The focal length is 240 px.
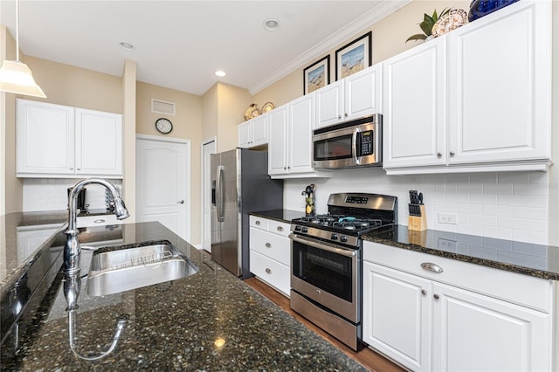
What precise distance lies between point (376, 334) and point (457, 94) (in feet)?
5.67

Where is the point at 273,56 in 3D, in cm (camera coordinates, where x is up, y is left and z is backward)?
(174, 8, -327)

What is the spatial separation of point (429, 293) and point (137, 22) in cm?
360

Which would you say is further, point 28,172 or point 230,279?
point 28,172

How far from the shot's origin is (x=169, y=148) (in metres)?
4.43

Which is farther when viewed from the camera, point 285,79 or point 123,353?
point 285,79

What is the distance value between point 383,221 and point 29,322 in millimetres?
2251

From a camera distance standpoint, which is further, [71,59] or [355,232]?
[71,59]

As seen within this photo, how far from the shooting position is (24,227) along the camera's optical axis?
4.56 feet

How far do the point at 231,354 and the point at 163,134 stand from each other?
4444mm

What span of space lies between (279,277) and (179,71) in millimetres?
3299

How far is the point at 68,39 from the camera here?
2916 mm

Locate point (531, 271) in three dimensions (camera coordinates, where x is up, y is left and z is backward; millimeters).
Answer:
(-388, -1148, -1112)

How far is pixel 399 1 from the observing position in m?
2.20

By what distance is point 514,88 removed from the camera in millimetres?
1387

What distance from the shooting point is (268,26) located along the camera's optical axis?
2672 mm

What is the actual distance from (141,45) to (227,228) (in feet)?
8.46

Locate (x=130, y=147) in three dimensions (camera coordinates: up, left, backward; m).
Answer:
(0.55, 2.10, -3.45)

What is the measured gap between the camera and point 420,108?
178 centimetres

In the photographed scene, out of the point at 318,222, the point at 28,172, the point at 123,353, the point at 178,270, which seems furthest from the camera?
the point at 28,172

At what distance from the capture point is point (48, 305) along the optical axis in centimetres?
74

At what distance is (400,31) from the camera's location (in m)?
2.26

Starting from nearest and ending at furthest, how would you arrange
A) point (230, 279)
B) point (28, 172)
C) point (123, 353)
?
1. point (123, 353)
2. point (230, 279)
3. point (28, 172)
